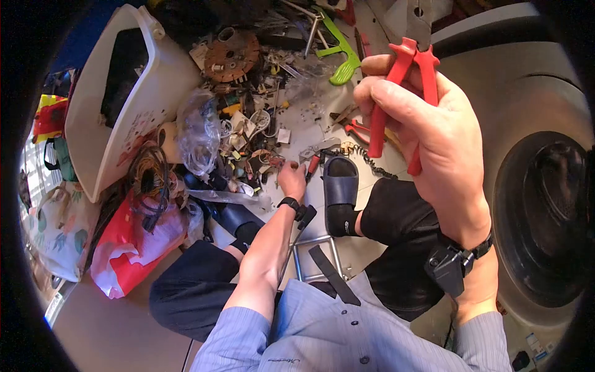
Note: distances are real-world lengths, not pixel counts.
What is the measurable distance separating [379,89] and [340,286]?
1.249ft

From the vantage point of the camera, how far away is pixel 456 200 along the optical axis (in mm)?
111

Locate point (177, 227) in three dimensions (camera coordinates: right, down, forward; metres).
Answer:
(-0.431, 0.115, 0.507)

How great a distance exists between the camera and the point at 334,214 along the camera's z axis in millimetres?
569

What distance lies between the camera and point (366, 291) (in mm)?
358

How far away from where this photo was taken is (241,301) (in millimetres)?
255

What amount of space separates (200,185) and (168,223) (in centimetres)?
17.0

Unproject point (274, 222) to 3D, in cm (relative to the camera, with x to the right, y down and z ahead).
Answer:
(-7.9, 6.7, 41.7)

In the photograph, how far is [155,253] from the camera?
36.6 cm

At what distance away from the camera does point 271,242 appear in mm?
370

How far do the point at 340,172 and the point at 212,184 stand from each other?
0.414m

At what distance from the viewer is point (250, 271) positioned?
309mm

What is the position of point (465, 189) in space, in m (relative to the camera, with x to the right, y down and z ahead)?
(0.109, -0.002, 0.101)

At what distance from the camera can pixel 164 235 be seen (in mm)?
441

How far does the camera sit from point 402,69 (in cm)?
10.8
